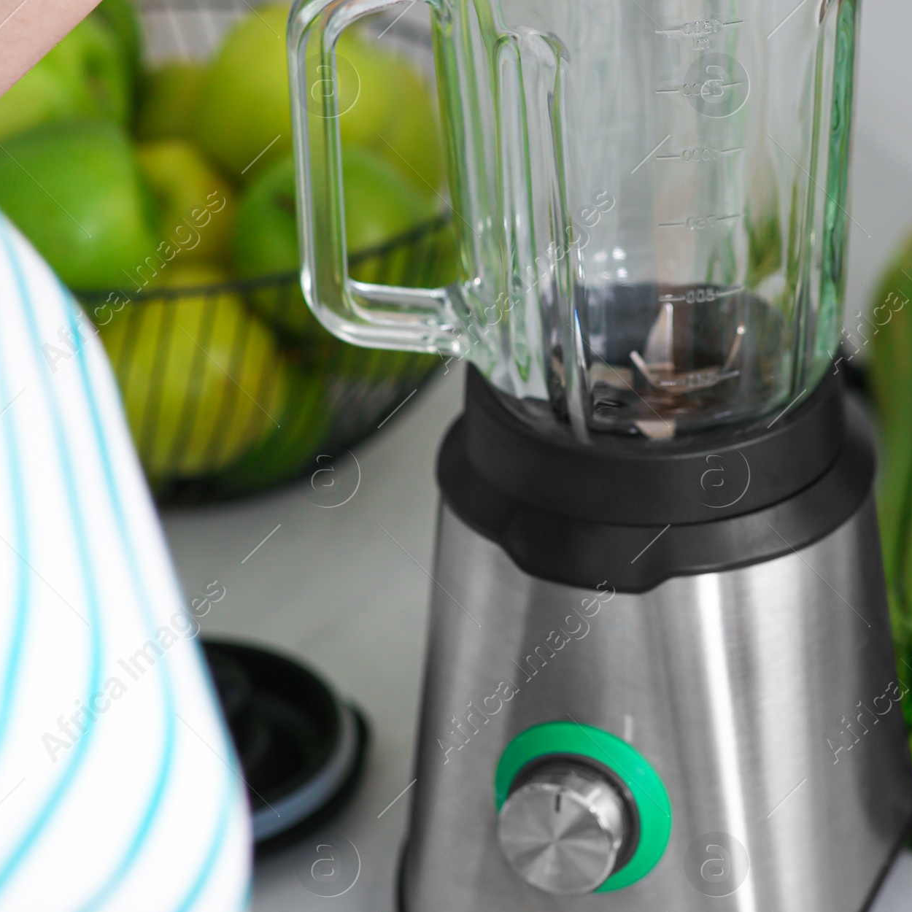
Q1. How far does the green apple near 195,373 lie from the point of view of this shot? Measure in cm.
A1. 87.9 cm

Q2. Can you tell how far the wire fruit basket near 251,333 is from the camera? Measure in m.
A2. 0.888 m

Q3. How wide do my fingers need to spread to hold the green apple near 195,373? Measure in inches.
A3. 3.0 in

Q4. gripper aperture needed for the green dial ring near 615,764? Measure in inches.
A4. 2.1 in

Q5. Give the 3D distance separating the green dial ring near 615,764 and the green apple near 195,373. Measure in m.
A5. 0.260 m

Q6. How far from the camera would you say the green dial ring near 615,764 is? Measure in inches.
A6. 27.2 in

